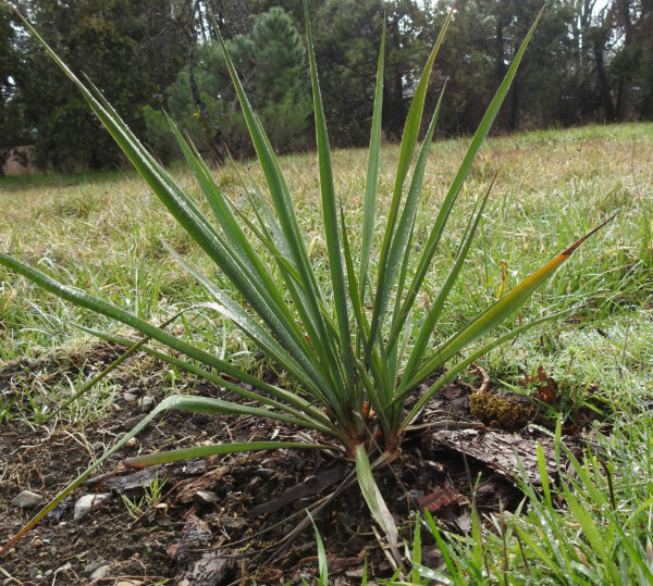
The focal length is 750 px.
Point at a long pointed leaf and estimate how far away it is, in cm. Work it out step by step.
Location: (399, 179)
Edges: (370, 343), (452, 7)
Size in pixels = sqrt((452 - 370)^2 + (343 - 7)^2) = 346 px
Actual size ≈ 40.2 cm
Depth = focal length * actual size / size in pixels = 750 * 40.2 / 346 = 87.1 cm
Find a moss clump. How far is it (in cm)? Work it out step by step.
Location: (502, 410)
Edges: (469, 403), (533, 415)
Size in pixels = sqrt((533 - 469)^2 + (415 - 403)^2) = 65 px
Actual size ≈ 8.9 cm
Depth = focal length * actual size / size in pixels = 750 * 8.9 / 65 = 102.7 cm
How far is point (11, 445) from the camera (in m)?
1.107
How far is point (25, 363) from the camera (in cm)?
134.5
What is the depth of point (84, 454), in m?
1.078
